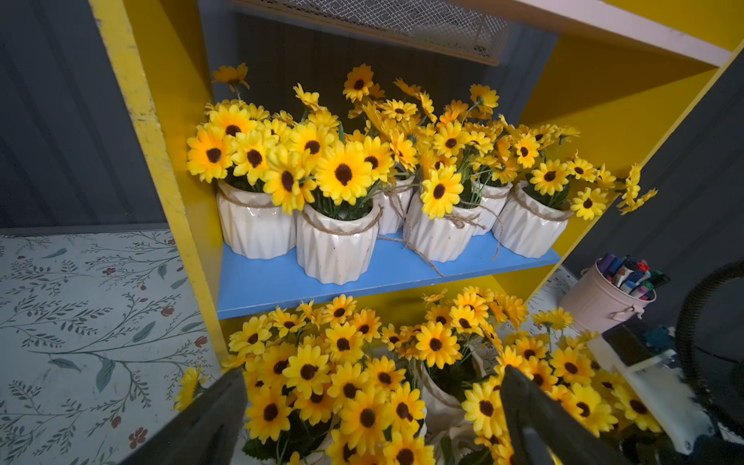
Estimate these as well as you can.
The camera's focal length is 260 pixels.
I want a half-size crop that includes the part of the blue board at (x=259, y=285). Which half do I discard, left or right?
[A] left
[B] right
=> [B] right
Sliding the blue board at (x=259, y=285) straight sideways out of the frame, which way is the longer trip, right or left?
[A] right
[B] left
=> [A] right
